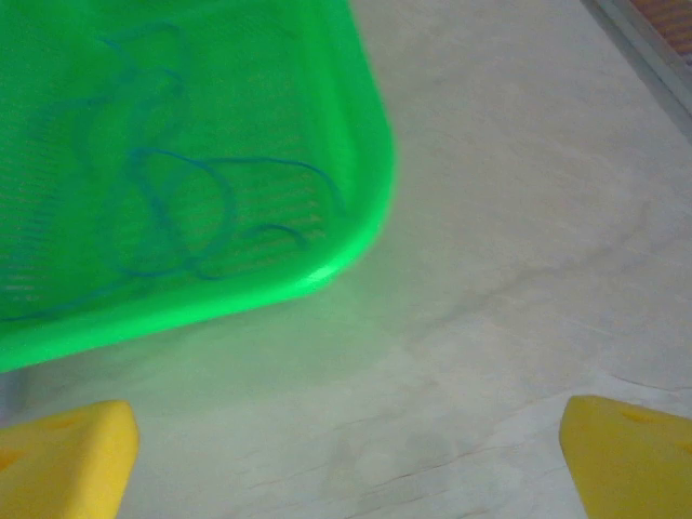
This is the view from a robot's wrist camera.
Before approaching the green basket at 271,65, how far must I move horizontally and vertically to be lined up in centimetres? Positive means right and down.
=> [-6.0, -6.3]
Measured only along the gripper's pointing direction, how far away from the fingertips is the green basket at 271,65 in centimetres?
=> 31.5
